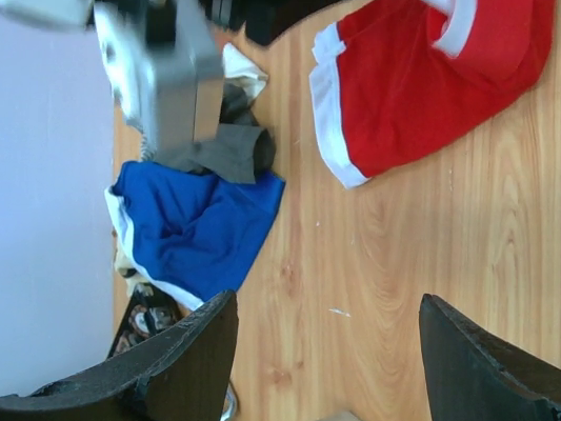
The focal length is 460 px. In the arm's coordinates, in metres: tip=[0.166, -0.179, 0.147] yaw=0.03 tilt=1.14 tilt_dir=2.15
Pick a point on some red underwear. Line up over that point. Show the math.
Red underwear: at (425, 75)
Where the gripper would land: (521, 282)
Error right in the image ≈ -0.049 m
Error up in the image ≈ 0.120 m
Image right, in the arm's axes = (cos(yaw), sin(yaw)) = (cos(0.03), sin(0.03)) = (1.000, 0.030)
Image up, in the arm's axes = (-sin(yaw), cos(yaw)) = (-0.030, 1.000)
Move = error right × image right + error up × image up = -0.049 × (1.000, 0.030) + 0.120 × (-0.030, 1.000) = (-0.053, 0.119) m
New position = tip + move = (0.166, -0.179) + (-0.053, 0.119) = (0.113, -0.060) m
Distance to move = √((-0.053)² + 0.119²) = 0.130 m
Lined up before moving (within 0.02 m)? 0.130 ≥ 0.02, so no
